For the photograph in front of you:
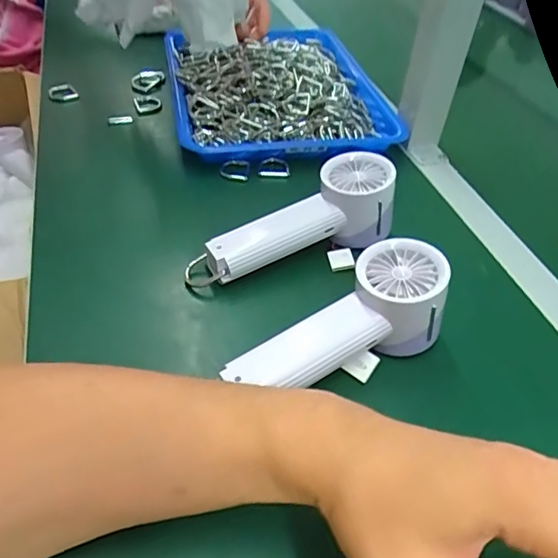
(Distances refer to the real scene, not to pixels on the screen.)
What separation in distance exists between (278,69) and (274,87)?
0.034 m

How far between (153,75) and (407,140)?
328 mm

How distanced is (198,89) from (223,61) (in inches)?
3.08

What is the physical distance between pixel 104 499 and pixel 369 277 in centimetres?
21.2

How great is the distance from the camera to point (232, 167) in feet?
1.745

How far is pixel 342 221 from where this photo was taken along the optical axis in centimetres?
43.1

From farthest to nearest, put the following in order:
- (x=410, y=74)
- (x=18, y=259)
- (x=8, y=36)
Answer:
(x=8, y=36) > (x=18, y=259) > (x=410, y=74)

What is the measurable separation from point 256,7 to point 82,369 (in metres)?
0.570

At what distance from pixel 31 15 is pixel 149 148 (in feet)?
1.417

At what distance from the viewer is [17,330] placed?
43.8cm

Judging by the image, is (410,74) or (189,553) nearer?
(189,553)

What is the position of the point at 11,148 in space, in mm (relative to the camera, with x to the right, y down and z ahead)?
(-389, -190, 744)

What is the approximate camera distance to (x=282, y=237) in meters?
0.418

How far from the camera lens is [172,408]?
254 mm

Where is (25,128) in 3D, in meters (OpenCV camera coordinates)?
(-0.372, -0.221, 0.749)

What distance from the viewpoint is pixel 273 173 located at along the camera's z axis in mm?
529

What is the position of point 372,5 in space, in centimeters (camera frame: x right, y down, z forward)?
(24.4, -71.0, 132.7)

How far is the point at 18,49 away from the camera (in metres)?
0.795

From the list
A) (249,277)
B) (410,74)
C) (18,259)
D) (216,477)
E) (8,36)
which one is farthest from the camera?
(8,36)

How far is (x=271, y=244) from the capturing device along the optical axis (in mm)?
415

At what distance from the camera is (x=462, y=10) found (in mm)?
466

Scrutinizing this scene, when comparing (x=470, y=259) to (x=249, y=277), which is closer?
(x=249, y=277)

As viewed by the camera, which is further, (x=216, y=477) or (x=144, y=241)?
(x=144, y=241)
